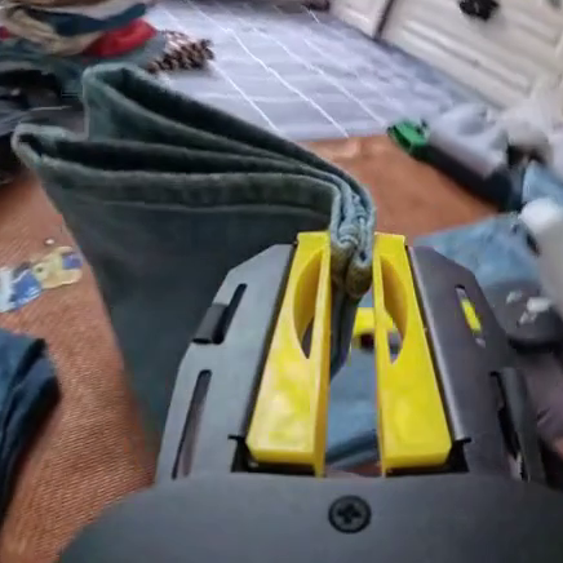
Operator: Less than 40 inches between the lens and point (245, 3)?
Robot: no
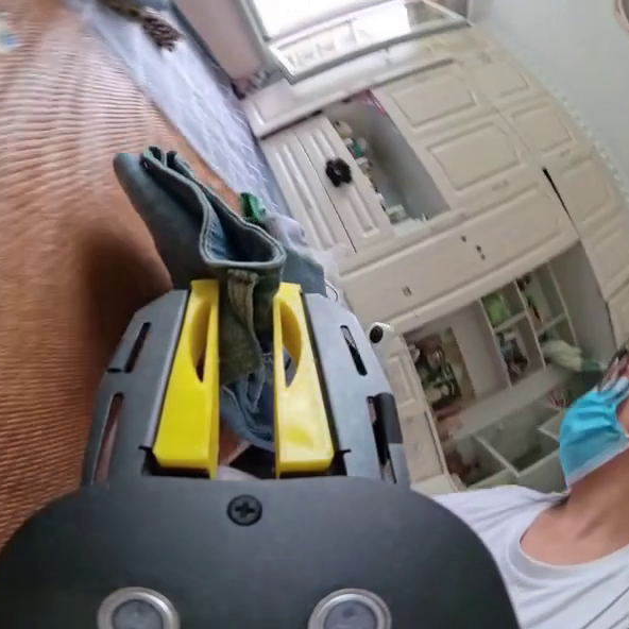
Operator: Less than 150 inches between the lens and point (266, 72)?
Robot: yes
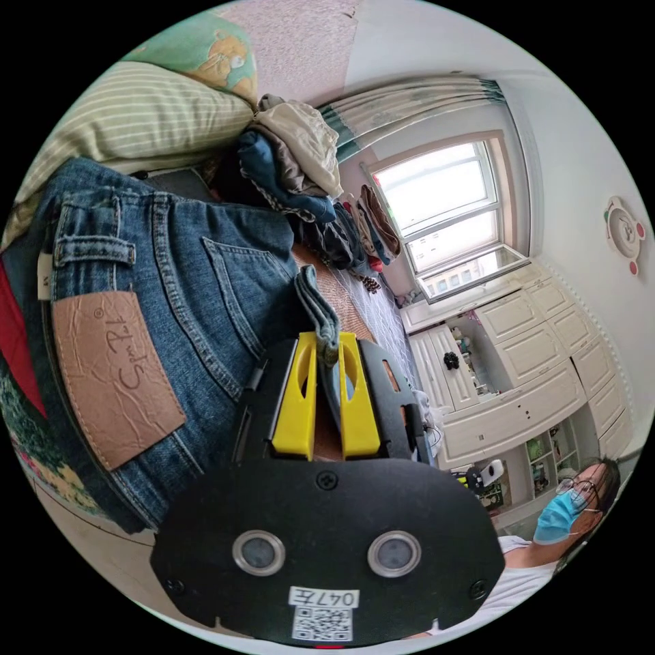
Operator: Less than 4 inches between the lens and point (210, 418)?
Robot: no
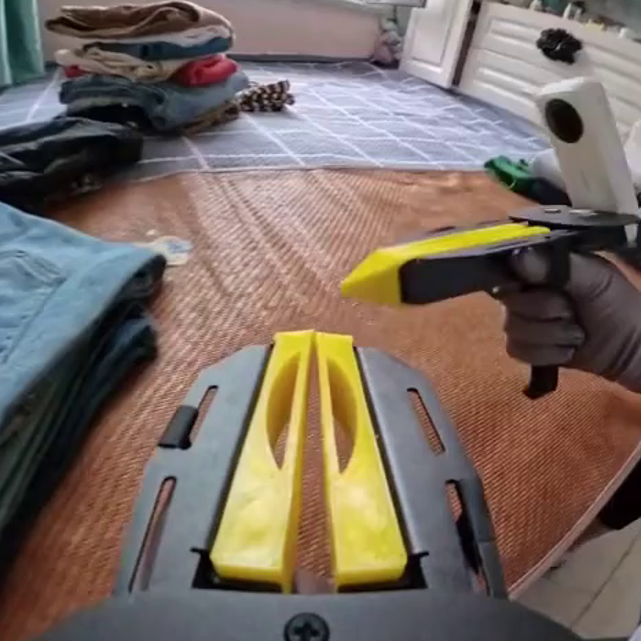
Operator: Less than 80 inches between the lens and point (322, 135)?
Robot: yes
